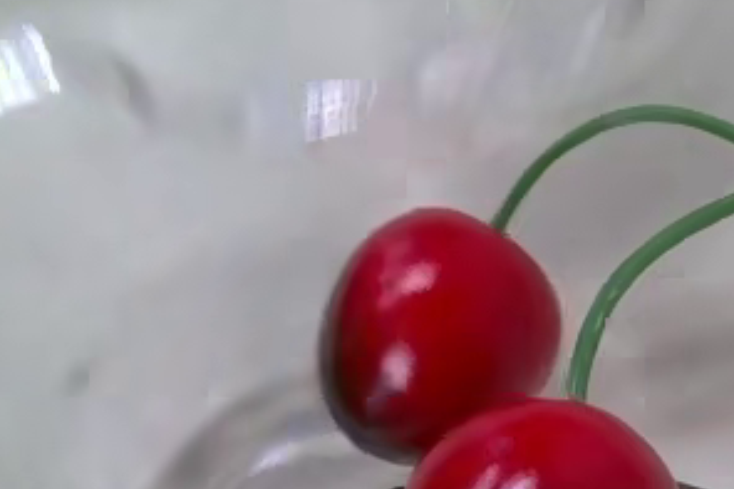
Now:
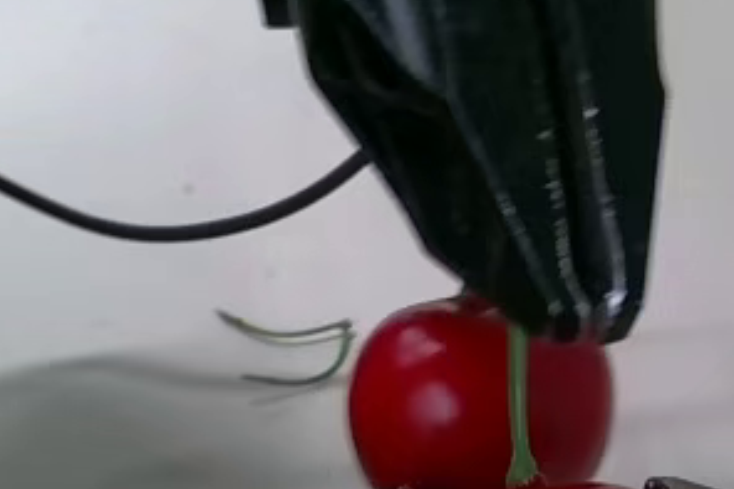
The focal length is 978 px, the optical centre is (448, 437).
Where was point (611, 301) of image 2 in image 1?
moved
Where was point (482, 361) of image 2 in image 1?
moved
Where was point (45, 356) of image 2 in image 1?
out of view
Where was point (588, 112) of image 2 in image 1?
moved
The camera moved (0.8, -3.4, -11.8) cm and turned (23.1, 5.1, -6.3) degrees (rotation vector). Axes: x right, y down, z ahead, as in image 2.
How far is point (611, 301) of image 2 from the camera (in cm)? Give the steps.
Match in image 1: it moved, so can't triangulate
Depth ≈ 7.3 cm
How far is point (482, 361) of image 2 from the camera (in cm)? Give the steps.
Match in image 1: it moved, so can't triangulate
Depth ≈ 10.0 cm
